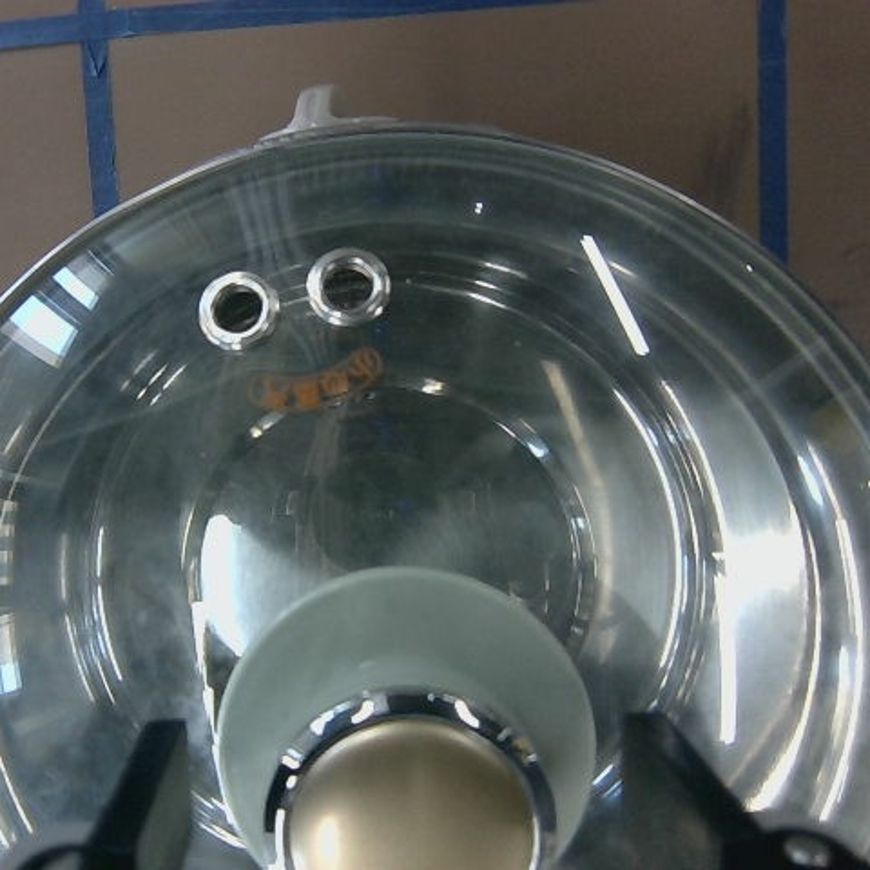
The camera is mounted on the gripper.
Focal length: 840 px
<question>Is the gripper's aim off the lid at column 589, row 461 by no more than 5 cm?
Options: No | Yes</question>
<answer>No</answer>
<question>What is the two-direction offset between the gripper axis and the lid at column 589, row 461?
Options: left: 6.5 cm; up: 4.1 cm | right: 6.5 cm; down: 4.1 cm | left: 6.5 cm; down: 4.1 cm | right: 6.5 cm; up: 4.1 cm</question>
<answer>right: 6.5 cm; up: 4.1 cm</answer>
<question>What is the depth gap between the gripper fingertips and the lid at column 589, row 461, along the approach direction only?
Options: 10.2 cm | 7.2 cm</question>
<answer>10.2 cm</answer>
